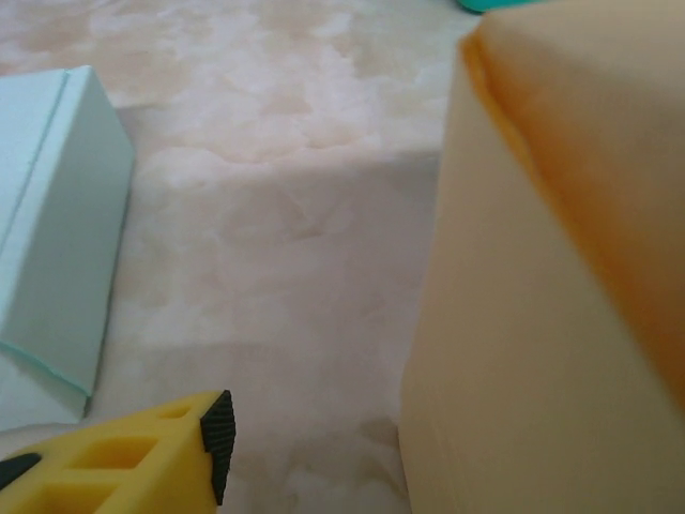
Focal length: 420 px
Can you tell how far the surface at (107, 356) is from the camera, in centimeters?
12.8cm.
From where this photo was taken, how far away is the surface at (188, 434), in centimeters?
Roughly 7.0cm from the viewpoint.
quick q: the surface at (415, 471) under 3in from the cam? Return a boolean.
False
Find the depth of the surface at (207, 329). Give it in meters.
0.132m.
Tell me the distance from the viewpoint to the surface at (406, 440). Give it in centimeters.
Somewhere near 10.6cm.
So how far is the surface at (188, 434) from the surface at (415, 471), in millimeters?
About 57mm.
